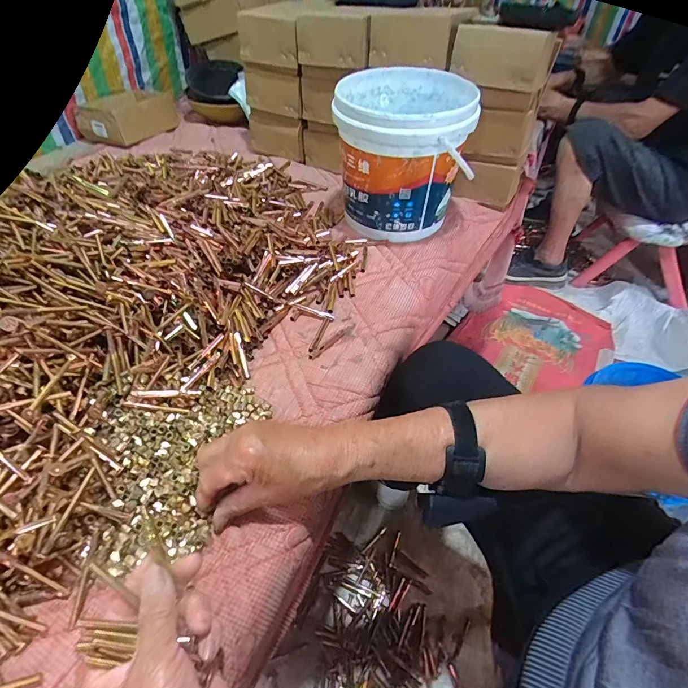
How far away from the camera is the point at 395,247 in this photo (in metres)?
0.64

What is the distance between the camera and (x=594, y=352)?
117.0cm

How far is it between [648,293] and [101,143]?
166.2cm

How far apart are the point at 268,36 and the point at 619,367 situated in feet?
2.98

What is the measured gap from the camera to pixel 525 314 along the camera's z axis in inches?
49.93

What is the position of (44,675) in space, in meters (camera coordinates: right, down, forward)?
(-0.212, 0.235, 0.276)

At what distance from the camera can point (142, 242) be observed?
0.54 meters

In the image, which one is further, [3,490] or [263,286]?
[263,286]

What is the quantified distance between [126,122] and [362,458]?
2.947 ft

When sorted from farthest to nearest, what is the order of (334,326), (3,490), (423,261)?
(423,261)
(334,326)
(3,490)

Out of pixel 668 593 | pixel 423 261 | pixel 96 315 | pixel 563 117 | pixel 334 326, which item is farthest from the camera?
pixel 563 117

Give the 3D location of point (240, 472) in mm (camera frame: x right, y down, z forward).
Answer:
(-83, 103, 313)

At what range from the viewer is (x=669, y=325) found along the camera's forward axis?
122.4cm

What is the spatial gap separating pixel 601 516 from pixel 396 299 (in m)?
0.34

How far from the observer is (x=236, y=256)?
0.54 meters

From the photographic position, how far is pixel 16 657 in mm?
285

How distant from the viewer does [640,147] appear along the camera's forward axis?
3.439 feet

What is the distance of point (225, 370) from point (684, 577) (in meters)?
0.43

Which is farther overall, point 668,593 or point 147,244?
point 147,244

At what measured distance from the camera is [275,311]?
0.52 metres

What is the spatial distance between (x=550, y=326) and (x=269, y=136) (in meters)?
0.96

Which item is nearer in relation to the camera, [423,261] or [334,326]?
[334,326]

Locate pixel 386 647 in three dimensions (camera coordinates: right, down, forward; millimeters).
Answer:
(72, 519, 668)
